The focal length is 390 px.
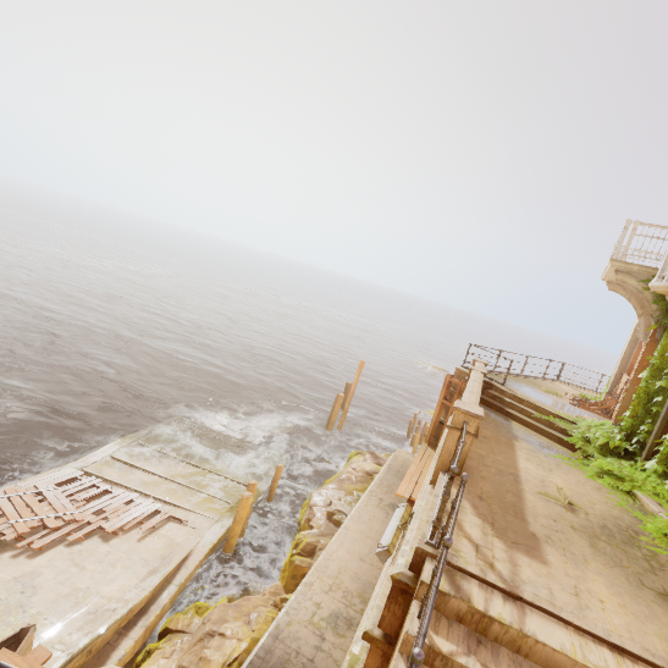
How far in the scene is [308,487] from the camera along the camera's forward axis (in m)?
20.3

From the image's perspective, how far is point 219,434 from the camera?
21.9m

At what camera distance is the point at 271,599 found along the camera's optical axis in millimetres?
11395

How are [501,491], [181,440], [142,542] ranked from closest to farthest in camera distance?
[501,491] → [142,542] → [181,440]

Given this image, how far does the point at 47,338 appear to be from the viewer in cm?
3126

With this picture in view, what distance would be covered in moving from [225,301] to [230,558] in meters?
63.5

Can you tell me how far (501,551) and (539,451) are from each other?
535 centimetres

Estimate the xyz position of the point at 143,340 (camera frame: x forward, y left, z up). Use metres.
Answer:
(37.44, 17.74, -0.65)

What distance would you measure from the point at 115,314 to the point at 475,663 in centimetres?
4748

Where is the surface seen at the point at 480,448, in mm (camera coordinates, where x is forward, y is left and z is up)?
(8467, -3269, -2567)

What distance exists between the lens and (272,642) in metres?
7.68

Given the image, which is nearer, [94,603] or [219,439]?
[94,603]

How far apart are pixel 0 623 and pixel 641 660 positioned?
11.6 meters

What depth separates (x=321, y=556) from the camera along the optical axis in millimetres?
10962

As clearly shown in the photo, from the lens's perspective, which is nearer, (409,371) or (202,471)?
(202,471)

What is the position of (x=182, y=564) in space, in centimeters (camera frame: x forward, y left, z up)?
(1207, 466, -716)

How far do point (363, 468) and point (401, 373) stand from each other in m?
35.6

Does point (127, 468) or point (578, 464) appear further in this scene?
point (127, 468)

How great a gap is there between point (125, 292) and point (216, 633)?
55.4m

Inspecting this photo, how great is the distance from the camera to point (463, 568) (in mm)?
4400

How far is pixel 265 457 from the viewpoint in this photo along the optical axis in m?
20.6

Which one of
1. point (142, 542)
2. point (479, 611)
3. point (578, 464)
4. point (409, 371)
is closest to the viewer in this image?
point (479, 611)

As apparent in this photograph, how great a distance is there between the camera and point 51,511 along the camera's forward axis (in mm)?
12332
